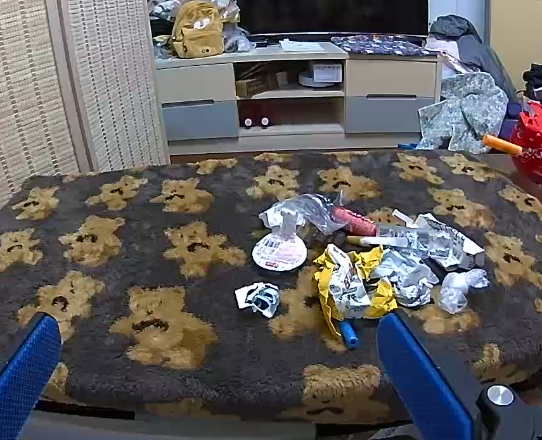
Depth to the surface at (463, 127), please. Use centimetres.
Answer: 164.9 cm
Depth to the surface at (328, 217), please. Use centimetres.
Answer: 52.5 cm
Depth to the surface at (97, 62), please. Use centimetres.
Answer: 88.7 cm
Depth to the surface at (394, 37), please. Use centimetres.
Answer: 186.4 cm
